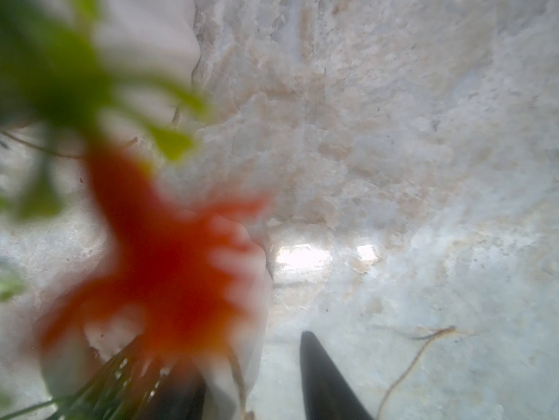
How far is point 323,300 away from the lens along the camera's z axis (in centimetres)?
17.1

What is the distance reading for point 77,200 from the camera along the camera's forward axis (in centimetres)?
16.7

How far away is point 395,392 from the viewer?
0.186m

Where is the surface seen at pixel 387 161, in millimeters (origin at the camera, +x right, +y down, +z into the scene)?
(62, -27, 144)

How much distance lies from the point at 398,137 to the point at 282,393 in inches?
7.94

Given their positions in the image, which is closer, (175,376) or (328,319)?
(175,376)

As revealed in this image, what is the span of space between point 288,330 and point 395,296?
0.079m

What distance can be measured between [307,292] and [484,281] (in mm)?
108

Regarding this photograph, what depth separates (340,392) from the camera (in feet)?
0.219

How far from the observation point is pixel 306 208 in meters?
0.155

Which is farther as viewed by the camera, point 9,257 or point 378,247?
point 9,257

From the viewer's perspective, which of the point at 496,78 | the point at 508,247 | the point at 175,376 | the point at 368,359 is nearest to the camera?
the point at 175,376

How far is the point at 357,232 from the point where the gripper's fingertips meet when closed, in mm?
92

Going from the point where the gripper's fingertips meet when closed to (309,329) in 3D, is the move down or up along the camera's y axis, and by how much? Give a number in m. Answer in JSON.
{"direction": "down", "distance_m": 0.032}

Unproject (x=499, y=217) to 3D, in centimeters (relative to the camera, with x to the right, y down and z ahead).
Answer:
(12.6, 0.4, 14.8)

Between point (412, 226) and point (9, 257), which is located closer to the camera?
point (412, 226)

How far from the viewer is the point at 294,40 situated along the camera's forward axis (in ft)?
0.430

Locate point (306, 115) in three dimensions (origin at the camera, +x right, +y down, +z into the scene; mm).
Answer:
(15, -52, 141)

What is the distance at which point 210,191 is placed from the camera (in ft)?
0.512

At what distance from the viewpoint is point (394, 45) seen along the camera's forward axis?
12.9 centimetres

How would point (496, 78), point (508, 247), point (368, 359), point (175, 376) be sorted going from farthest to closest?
point (368, 359) → point (508, 247) → point (496, 78) → point (175, 376)

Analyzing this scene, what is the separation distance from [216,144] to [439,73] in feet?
0.420

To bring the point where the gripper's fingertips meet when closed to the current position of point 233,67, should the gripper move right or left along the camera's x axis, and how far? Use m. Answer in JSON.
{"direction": "left", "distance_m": 0.019}

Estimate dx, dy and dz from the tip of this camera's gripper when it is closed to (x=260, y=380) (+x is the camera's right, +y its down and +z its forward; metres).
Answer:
(-0.009, 0.082, 0.101)

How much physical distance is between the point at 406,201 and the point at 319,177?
0.174ft

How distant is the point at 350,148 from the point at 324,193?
1.13 inches

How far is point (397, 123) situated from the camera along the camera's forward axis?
0.139 metres
